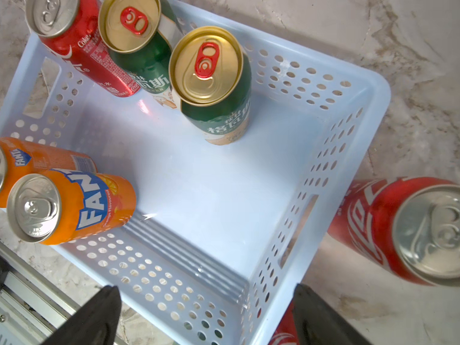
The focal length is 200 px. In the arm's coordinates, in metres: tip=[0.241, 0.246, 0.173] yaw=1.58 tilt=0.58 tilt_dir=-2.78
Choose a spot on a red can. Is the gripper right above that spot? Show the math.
Red can: pixel (420, 225)
Where the gripper would land: (236, 235)
Offset right in the picture: about 0.116 m
Offset up in the picture: about 0.029 m
Picture right, in the arm's axes = (cos(yaw), sin(yaw)) = (cos(1.58), sin(1.58)) = (-0.009, 1.000)
Picture up, in the arm's axes = (-sin(yaw), cos(yaw)) = (-1.000, -0.009)
Move = offset right * picture right + offset up * picture up = 0.116 * (-0.009, 1.000) + 0.029 * (-1.000, -0.009) = (-0.030, 0.116) m
Target = tip + move = (0.241, 0.246) + (-0.030, 0.116) = (0.211, 0.362) m
Distance to move = sqrt((-0.030)^2 + 0.116^2) = 0.120 m
Lined up (within 0.02 m)? 0.120 >= 0.02, so no
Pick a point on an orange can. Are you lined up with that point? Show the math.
Orange can: pixel (65, 205)
Where the gripper would land: (236, 235)
Offset right in the picture: about -0.132 m
Offset up in the picture: about 0.036 m
Picture right, in the arm's axes = (cos(yaw), sin(yaw)) = (cos(1.58), sin(1.58)) = (-0.009, 1.000)
Picture up, in the arm's axes = (-sin(yaw), cos(yaw)) = (-1.000, -0.009)
Move = offset right * picture right + offset up * picture up = -0.132 * (-0.009, 1.000) + 0.036 * (-1.000, -0.009) = (-0.035, -0.132) m
Target = tip + move = (0.241, 0.246) + (-0.035, -0.132) = (0.206, 0.114) m
Distance to move = sqrt((-0.035)^2 + (-0.132)^2) = 0.137 m
Lined up (within 0.02 m)? 0.137 >= 0.02, so no
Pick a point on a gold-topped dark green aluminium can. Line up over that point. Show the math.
Gold-topped dark green aluminium can: pixel (209, 67)
Where the gripper would land: (236, 235)
Offset right in the picture: about -0.008 m
Offset up in the picture: about 0.129 m
Picture right, in the arm's axes = (cos(yaw), sin(yaw)) = (cos(1.58), sin(1.58)) = (-0.009, 1.000)
Picture up, in the arm's axes = (-sin(yaw), cos(yaw)) = (-1.000, -0.009)
Move = offset right * picture right + offset up * picture up = -0.008 * (-0.009, 1.000) + 0.129 * (-1.000, -0.009) = (-0.129, -0.009) m
Target = tip + move = (0.241, 0.246) + (-0.129, -0.009) = (0.112, 0.237) m
Distance to move = sqrt((-0.129)^2 + (-0.009)^2) = 0.129 m
Lined up to begin with (within 0.02 m)? 0.129 >= 0.02, so no
